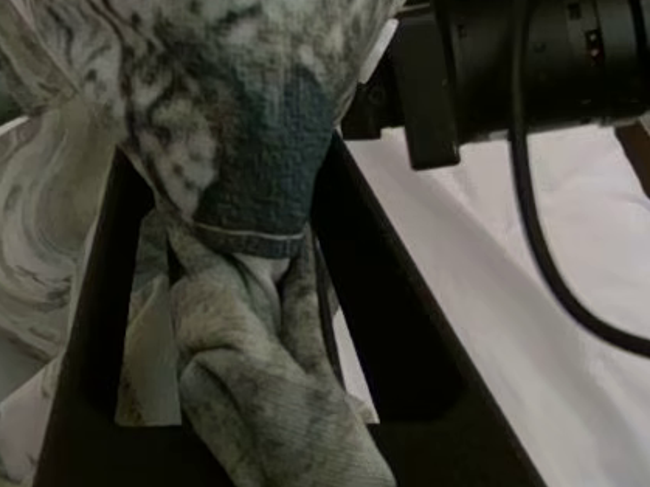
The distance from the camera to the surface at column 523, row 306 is 60cm.
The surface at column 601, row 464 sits 60cm from the camera.
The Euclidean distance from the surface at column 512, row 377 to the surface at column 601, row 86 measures 28cm.
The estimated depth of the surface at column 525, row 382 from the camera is 59cm.
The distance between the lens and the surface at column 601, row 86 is 33cm.
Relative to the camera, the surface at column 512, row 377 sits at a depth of 58cm.
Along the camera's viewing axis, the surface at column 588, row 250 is 66cm out.
